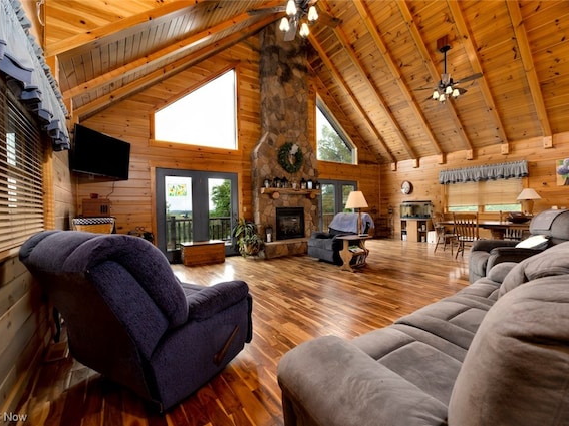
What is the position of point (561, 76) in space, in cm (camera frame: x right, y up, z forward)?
(537, 264, 504)

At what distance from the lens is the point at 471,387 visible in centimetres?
54

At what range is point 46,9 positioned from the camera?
2332mm

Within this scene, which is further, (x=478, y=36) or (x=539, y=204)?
(x=539, y=204)

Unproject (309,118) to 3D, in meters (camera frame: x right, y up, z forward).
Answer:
(0.77, 2.81, 8.09)

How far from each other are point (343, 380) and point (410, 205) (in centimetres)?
897

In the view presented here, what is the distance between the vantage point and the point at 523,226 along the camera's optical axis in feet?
15.7

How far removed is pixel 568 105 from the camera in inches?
214

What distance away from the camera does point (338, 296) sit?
3.37 meters

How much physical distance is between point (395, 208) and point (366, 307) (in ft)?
23.3

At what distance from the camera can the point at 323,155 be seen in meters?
8.60

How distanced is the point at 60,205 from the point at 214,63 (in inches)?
184

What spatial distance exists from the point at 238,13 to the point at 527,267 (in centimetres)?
532

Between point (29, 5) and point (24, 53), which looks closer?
point (24, 53)

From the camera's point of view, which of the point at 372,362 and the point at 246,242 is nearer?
the point at 372,362

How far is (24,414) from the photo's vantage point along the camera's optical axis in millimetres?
1550

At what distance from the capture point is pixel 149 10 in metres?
2.70

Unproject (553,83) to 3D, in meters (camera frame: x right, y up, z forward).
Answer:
(5.39, 2.59, 5.22)

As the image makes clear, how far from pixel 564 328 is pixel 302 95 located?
773 cm

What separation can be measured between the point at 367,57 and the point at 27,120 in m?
6.71

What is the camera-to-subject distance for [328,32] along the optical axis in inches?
262

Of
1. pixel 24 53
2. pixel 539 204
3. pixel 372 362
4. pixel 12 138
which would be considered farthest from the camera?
pixel 539 204

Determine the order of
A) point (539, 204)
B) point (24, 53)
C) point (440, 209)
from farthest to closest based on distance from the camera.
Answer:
point (440, 209) → point (539, 204) → point (24, 53)
